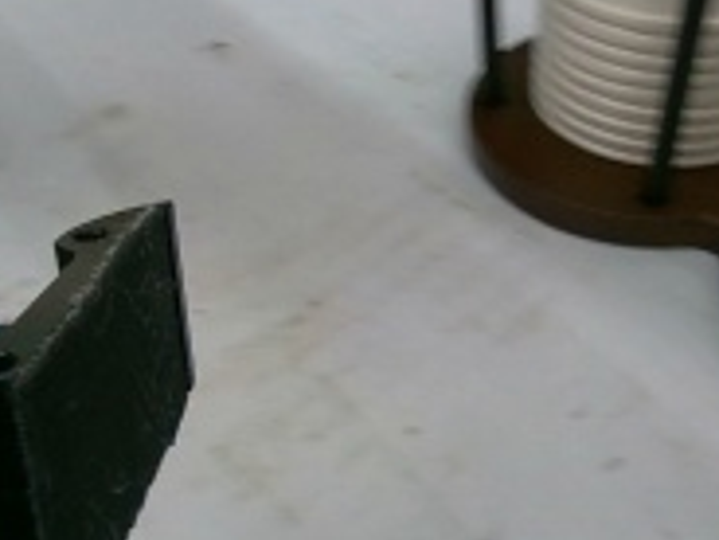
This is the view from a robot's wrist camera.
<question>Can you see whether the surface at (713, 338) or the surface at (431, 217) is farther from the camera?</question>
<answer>the surface at (431, 217)</answer>
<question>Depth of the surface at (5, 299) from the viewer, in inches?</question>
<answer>9.3 in</answer>
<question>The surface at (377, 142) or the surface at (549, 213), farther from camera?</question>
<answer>the surface at (377, 142)</answer>
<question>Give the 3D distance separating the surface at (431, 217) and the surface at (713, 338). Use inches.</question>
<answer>3.3 in</answer>
